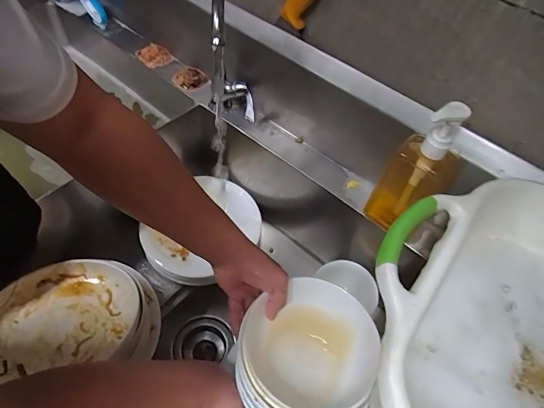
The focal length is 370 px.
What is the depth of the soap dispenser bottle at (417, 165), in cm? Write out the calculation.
Edge pixels: (365, 215), (471, 110)
Actual span ≈ 20.3 cm
Span in pixels = sqrt((471 - 365)^2 + (215 - 110)^2) = 149 px
Depth = focal length * actual span / span in pixels = 370 * 20.3 / 149 = 50.4 cm
